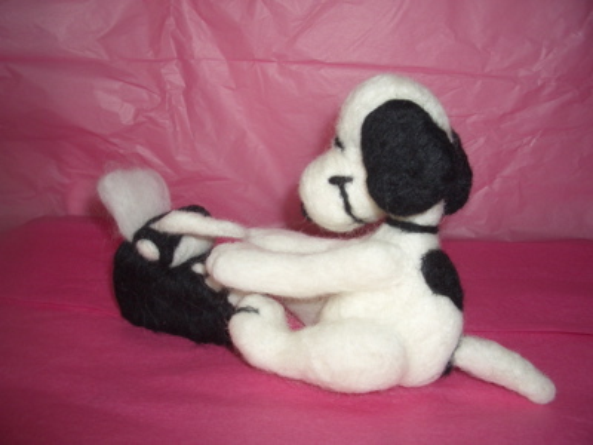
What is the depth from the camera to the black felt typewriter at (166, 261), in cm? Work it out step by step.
Opposite edges: (118, 170), (213, 344)
Real size parallel to the image plane ≈ 13.2 cm
Size in pixels = √((213 − 118)² + (344 − 170)²) = 198 px
Focal length ≈ 600 px
Depth = focal length × real size ÷ size in pixels = 600 × 13.2 ÷ 198 = 40.0 cm
